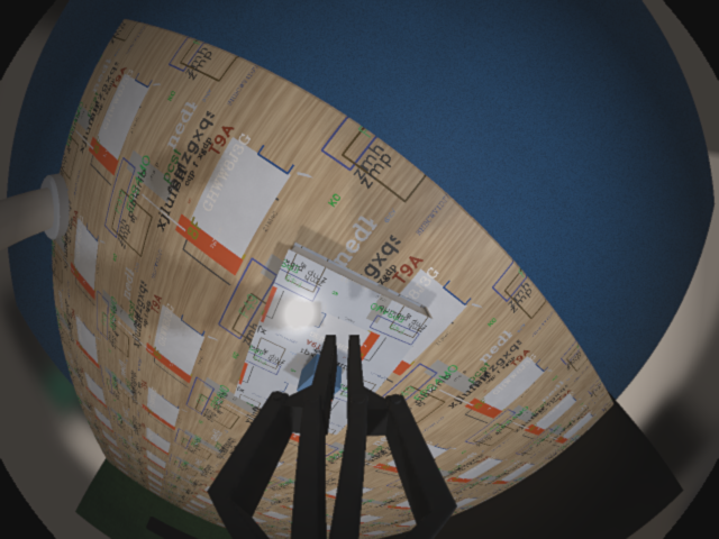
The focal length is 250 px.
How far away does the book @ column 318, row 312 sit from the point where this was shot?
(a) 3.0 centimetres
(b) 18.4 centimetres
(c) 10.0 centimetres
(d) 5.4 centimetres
b

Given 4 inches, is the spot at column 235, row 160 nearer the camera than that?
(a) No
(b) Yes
a

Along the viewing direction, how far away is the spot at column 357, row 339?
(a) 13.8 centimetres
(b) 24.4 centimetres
a

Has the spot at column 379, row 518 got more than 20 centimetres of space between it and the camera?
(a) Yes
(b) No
a

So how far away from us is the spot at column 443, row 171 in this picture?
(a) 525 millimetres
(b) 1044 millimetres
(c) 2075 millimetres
b

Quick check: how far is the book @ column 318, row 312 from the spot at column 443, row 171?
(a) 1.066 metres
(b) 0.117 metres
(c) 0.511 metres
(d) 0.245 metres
a

